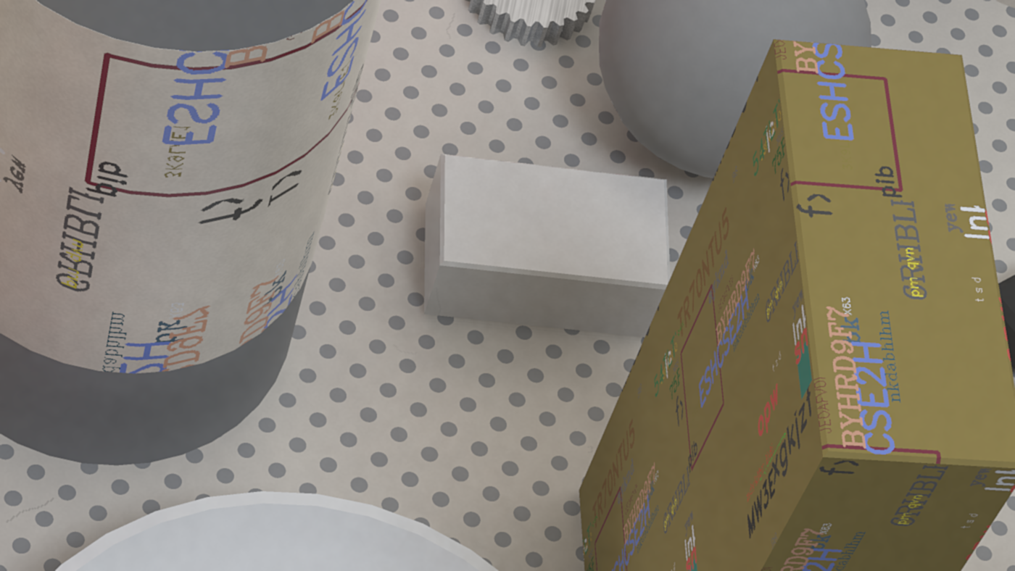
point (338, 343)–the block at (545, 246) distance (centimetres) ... 5
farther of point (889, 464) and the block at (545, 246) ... block at (545, 246)
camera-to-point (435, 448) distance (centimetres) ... 75
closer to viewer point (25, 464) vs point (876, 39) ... point (25, 464)
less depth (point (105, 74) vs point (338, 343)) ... point (105, 74)
